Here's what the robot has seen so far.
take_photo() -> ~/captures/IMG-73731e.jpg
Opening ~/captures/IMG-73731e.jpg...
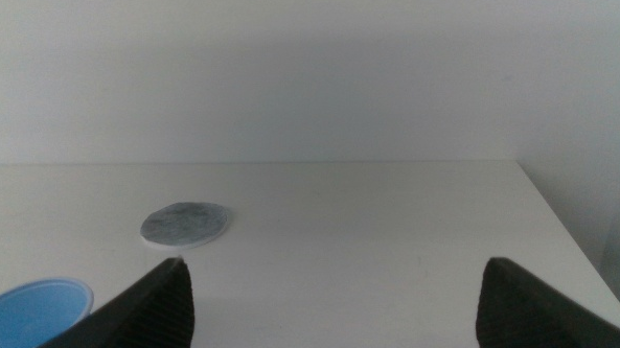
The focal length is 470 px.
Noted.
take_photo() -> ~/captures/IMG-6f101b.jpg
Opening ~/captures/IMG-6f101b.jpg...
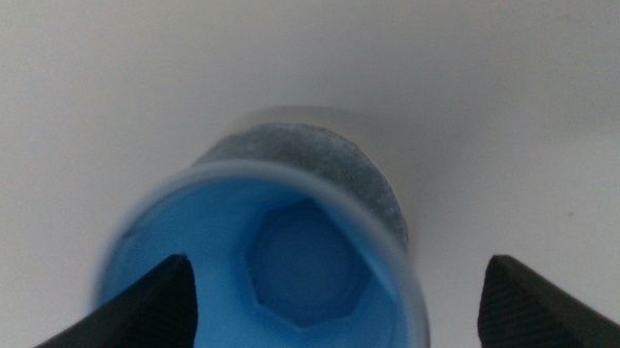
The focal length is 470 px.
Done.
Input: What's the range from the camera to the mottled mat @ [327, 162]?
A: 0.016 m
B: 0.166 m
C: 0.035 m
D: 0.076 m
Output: B
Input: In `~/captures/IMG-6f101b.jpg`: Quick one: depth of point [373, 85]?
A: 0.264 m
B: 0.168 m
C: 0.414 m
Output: B
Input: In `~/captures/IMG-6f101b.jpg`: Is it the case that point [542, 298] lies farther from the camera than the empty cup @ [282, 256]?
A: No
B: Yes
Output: A
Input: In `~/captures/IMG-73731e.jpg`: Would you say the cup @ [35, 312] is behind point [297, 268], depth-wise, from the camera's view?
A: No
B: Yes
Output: A
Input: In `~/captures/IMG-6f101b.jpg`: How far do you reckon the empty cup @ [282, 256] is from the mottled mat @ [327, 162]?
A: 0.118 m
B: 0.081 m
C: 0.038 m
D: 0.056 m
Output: C
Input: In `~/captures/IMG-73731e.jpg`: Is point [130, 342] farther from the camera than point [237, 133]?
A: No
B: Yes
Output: A
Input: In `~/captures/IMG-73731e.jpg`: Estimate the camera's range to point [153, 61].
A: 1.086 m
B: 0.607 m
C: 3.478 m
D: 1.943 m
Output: B
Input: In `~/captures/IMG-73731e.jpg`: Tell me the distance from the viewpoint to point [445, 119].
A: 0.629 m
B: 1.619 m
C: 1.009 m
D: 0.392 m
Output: A
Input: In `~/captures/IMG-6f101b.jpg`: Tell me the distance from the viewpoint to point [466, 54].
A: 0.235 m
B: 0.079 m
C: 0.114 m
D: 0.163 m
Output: D
